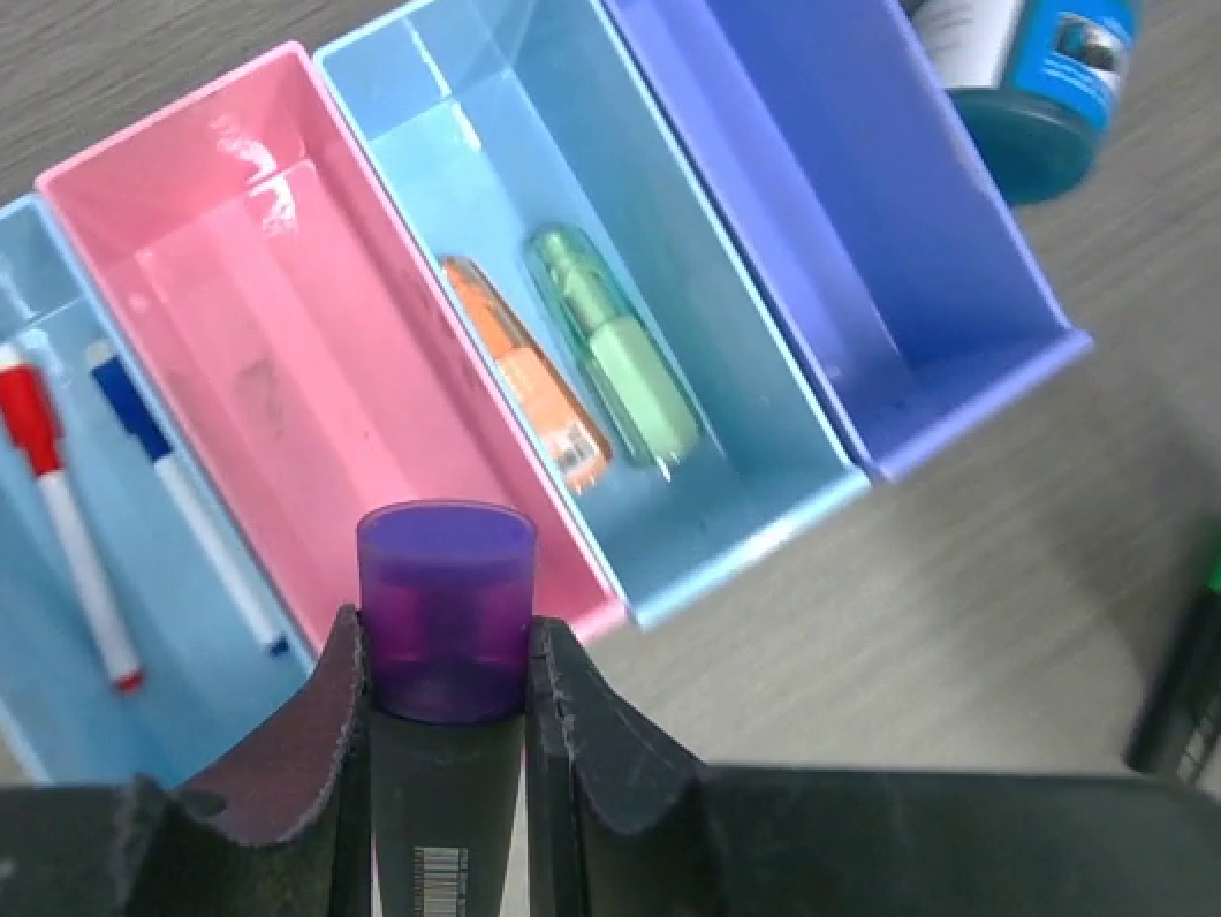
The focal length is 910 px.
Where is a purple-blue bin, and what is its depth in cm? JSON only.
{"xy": [818, 127], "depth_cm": 29.3}
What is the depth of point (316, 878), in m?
0.069
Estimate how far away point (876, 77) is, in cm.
26.0
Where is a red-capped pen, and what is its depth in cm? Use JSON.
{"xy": [19, 392], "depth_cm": 27.3}
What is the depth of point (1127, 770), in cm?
33.6
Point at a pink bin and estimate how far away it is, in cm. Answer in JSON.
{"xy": [266, 284], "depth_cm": 29.2}
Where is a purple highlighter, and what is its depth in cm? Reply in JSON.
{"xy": [445, 565], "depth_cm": 12.3}
